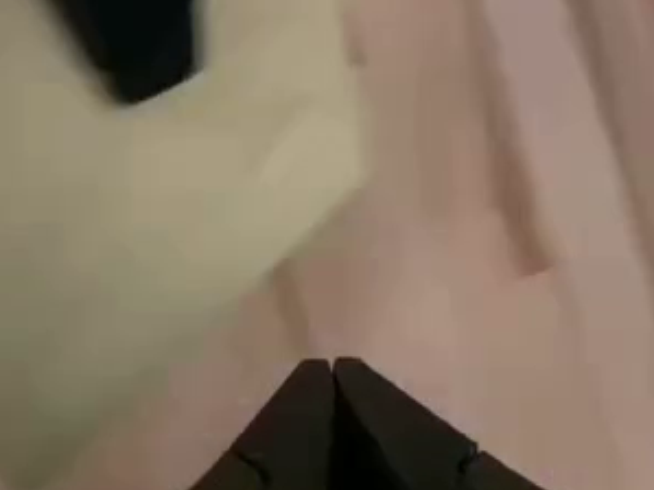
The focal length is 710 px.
- How far is the spot at pixel (381,351) from the spot at pixel (464,394)? (in cm) A rough figure will do.
- 3 cm.
- How far is the spot at pixel (134,202) from where the picture was taken? (in cm) A rough figure will do.
- 14 cm.
- How far is the spot at pixel (134,202) located from the spot at pixel (294,47)? (in cm) A rough figure will do.
- 6 cm.
- Tell me if the spot at pixel (558,40) is nearer to the camera than 14 cm.
- No.
- Q: distance between the spot at pixel (445,243) and the spot at pixel (558,40)? (in cm) A rough figure will do.
- 8 cm.
